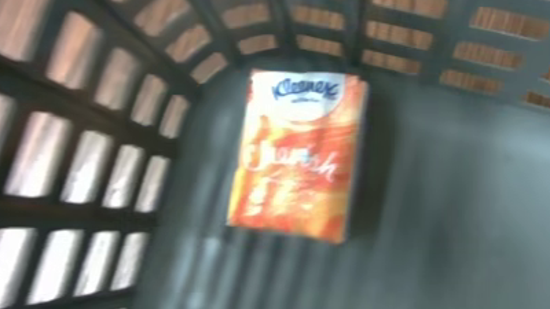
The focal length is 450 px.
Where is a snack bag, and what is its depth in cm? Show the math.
Pixel: (305, 106)
Endpoints: (285, 231), (311, 72)
Span in pixels = sqrt((311 - 285)^2 + (231 - 72)^2) = 161 px
Real span: about 7.4 cm
Depth = focal length * real span / span in pixels = 450 * 7.4 / 161 = 20.7 cm
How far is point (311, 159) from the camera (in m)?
0.198
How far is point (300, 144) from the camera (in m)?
0.200
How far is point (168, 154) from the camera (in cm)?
20.9
